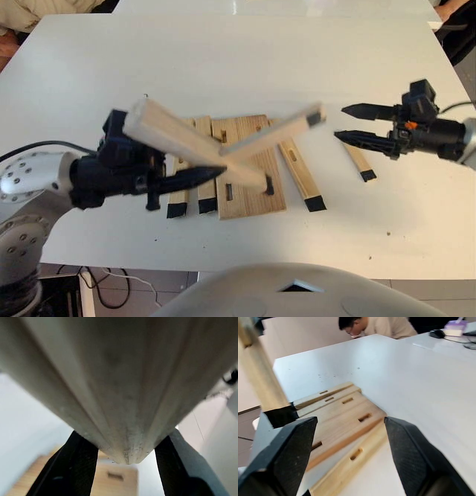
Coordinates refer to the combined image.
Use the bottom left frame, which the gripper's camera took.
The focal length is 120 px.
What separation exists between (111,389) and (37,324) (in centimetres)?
2.3

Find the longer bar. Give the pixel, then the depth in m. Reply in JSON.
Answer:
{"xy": [123, 384], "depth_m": 0.036}

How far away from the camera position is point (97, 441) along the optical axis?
2.60 inches

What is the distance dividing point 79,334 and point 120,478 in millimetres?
275

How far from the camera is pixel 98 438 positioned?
0.063m

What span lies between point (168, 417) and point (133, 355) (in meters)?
0.031

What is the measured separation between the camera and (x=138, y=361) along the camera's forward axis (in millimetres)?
32

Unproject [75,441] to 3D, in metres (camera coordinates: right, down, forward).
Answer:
(-0.023, 0.019, 0.064)

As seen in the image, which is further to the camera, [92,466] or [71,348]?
[92,466]

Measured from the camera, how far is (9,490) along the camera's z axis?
22.7cm

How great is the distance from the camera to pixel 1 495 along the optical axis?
21.9 cm

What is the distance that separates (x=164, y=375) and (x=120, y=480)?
0.265 m

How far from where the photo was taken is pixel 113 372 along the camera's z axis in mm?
34

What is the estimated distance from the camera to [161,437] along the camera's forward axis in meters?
0.063

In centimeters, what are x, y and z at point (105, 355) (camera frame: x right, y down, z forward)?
(-0.3, -1.3, 3.1)

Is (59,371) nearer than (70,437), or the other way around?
(59,371)

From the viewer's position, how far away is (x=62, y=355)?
0.106 ft
